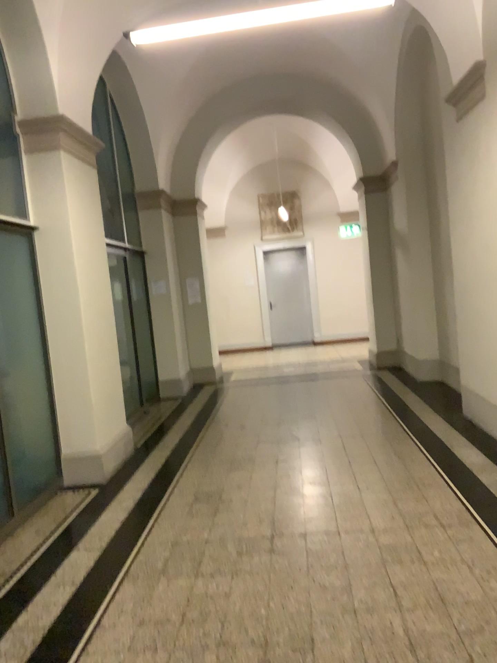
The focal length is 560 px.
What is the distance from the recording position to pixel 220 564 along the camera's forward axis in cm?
303

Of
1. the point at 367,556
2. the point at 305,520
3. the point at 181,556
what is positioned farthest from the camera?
the point at 305,520

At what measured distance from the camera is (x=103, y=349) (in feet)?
16.2

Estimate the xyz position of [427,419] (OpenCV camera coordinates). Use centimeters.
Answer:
(161, 85, 496)

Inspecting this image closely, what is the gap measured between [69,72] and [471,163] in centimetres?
341

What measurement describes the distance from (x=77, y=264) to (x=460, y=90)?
3611 mm

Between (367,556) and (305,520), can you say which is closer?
(367,556)

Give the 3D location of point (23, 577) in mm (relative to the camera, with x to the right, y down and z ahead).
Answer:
(-1245, 1407, 3084)

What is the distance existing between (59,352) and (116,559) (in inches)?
76.6

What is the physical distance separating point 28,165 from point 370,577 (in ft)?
12.7

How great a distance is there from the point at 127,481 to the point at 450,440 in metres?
2.65

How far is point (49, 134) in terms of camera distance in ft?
14.7

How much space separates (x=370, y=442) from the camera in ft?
15.7

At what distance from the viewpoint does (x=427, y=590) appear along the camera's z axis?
262 centimetres

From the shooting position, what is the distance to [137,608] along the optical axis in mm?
2672

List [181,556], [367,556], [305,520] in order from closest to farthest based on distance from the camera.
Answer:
[367,556]
[181,556]
[305,520]

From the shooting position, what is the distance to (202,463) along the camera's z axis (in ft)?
16.0

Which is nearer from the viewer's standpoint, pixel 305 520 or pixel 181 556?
pixel 181 556

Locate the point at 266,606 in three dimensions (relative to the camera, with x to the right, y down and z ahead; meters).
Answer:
(0.09, 1.31, 2.58)

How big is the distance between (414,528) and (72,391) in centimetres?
290

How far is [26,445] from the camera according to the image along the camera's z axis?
4.21m

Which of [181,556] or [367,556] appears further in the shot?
[181,556]

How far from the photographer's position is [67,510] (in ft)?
13.3
